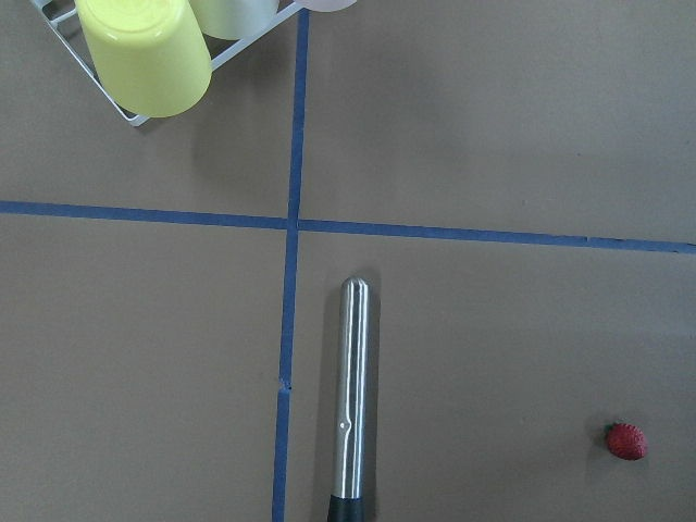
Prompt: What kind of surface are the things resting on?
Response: They are on a plain, flat grey-brown surface with blue tape-like lines across it.

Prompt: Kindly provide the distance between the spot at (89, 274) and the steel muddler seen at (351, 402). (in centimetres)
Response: 23.5 centimetres

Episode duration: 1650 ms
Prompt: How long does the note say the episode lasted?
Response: 1650 ms

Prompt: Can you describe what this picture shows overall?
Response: A shiny metal rod with a black end and a small red strawberry-like item lie on a flat surface marked with crossing blue lines. At the top left, a yellow-green cup sits upside down on a white wire rack, with parts of other pale cup-like items beside it.

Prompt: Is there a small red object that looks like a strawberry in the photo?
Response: Yes, a small red strawberry-like object is on the right side near the bottom.

